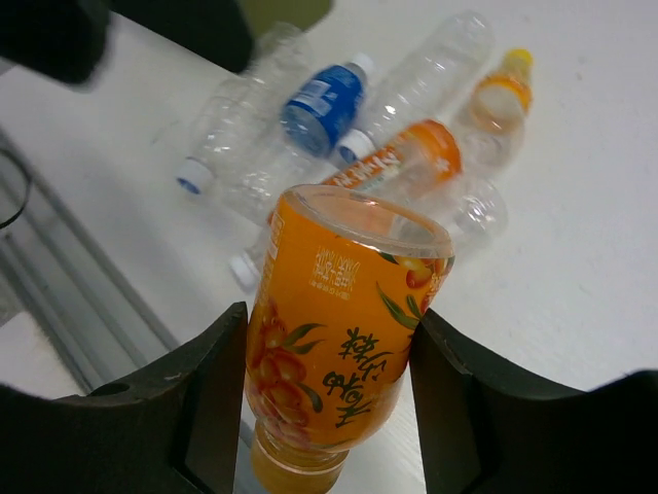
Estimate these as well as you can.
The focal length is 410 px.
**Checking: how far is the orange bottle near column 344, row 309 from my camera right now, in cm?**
The camera is 11.9 centimetres from the orange bottle near column 344, row 309.

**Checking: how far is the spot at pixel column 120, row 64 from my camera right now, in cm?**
The camera is 52.1 centimetres from the spot at pixel column 120, row 64.

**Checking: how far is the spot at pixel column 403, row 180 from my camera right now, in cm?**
The camera is 34.4 centimetres from the spot at pixel column 403, row 180.

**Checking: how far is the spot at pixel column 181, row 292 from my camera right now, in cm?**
The camera is 37.1 centimetres from the spot at pixel column 181, row 292.

